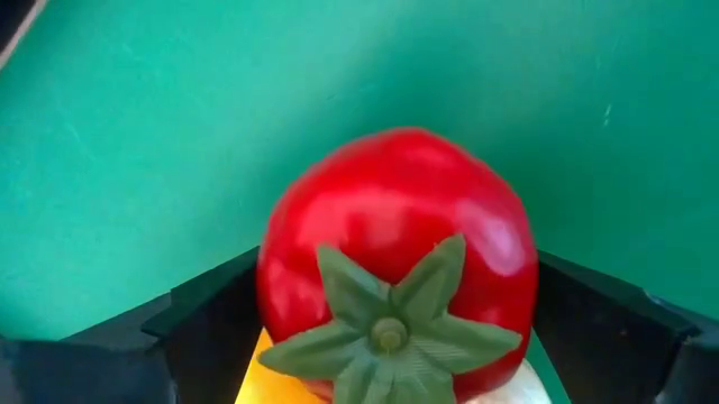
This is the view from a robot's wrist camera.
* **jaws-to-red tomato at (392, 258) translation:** Left: 4 millimeters, up: 23 millimeters and back: 36 millimeters
